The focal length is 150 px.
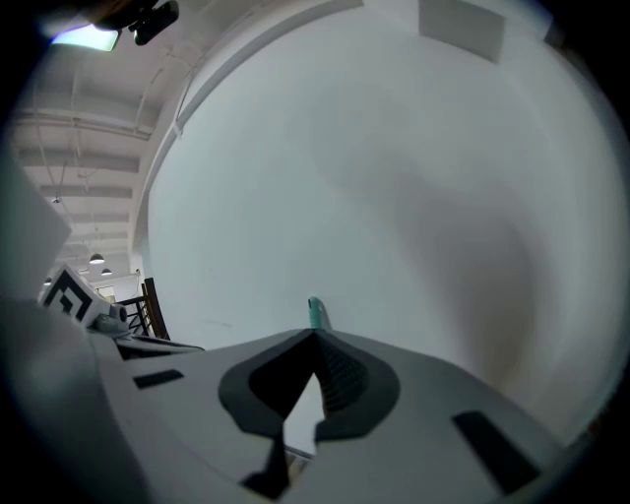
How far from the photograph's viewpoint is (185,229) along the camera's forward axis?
54.4 centimetres

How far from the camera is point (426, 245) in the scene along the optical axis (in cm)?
21.4

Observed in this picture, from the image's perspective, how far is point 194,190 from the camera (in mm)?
497

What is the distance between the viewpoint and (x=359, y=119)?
236mm

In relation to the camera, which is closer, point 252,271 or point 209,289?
point 252,271

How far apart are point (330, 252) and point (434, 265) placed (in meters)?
0.19

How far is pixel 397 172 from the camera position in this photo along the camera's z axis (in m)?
0.22

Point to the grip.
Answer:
(315, 313)

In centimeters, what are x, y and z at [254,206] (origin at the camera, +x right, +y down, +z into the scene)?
(-15.7, -11.7, 35.4)

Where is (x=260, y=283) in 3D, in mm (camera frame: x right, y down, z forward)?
(-143, 79, 364)

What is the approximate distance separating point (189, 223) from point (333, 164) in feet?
2.08

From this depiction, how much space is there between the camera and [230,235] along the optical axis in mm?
401

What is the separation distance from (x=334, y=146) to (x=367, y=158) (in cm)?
7.5

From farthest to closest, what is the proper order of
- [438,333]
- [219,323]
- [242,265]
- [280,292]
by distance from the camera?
[219,323], [242,265], [280,292], [438,333]

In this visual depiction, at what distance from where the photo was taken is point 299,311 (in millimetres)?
322

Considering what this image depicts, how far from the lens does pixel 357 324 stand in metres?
0.27

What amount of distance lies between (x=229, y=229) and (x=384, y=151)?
433mm

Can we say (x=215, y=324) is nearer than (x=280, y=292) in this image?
No
